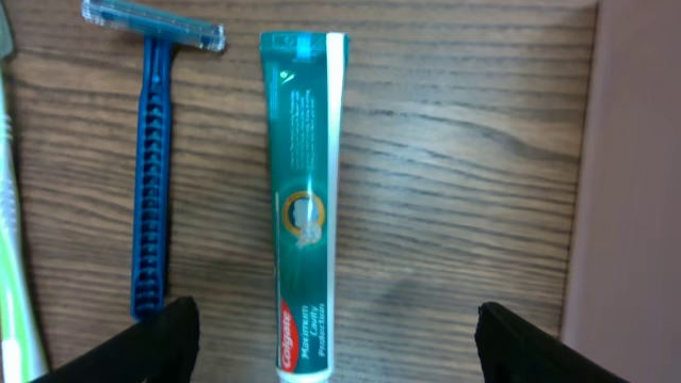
Q1. Say the depth of the spot at pixel (54, 191).
A1. 13.4 centimetres

Q2. distance camera the spot at pixel (412, 111)
A2. 13.8 centimetres

Q3. Quick check: how far is the spot at pixel (127, 120) from the spot at pixel (54, 191)?
A3. 4.0 centimetres

Q4. Give me the depth of the spot at pixel (141, 180).
A4. 12.7 centimetres

Q5. I'm checking: the spot at pixel (149, 94) further than 21 centimetres from the camera?
A5. No

Q6. From where this photo was taken, how far away is the spot at pixel (127, 120)?
A6. 13.5 centimetres

